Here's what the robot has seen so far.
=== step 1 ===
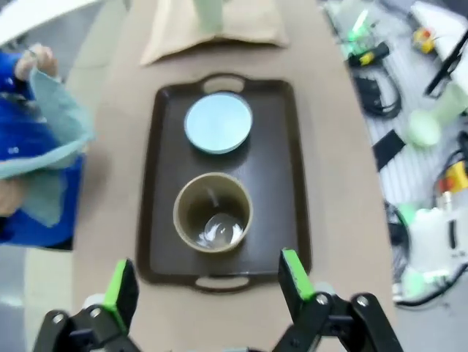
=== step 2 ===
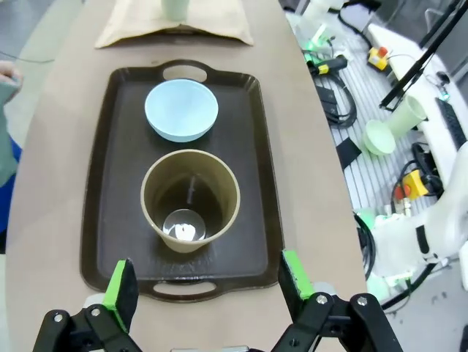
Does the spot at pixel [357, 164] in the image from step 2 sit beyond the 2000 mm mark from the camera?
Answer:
no
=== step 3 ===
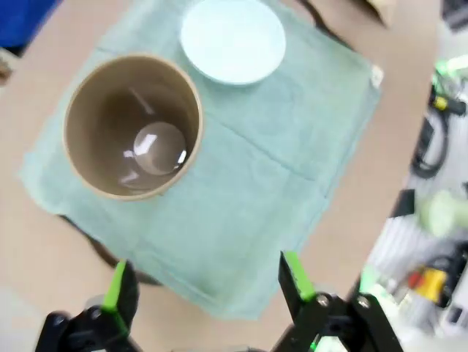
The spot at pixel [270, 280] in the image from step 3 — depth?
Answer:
approx. 329 mm
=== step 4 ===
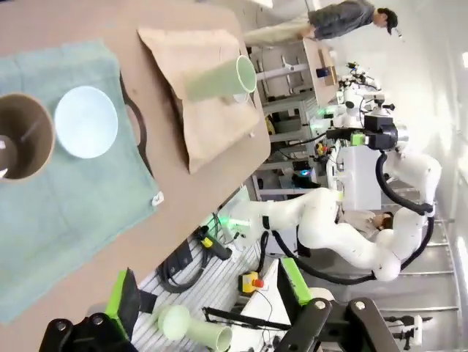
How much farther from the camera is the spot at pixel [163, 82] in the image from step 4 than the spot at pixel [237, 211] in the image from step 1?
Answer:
136 mm
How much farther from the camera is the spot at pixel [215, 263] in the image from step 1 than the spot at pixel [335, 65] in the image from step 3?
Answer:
100 mm
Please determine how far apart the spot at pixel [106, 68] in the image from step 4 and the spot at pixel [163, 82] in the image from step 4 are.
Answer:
approx. 170 mm
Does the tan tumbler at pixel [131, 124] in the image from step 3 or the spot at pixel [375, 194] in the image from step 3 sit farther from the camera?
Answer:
the spot at pixel [375, 194] in the image from step 3
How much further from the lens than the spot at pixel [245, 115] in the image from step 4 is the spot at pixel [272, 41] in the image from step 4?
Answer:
approx. 1377 mm
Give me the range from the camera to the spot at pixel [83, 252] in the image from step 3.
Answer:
approx. 292 mm
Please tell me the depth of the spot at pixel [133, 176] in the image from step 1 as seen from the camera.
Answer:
approx. 492 mm
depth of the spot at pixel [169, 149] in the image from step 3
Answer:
approx. 303 mm
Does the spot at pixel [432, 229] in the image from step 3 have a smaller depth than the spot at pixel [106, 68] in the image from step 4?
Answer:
no
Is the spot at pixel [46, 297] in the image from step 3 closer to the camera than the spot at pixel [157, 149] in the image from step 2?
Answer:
yes
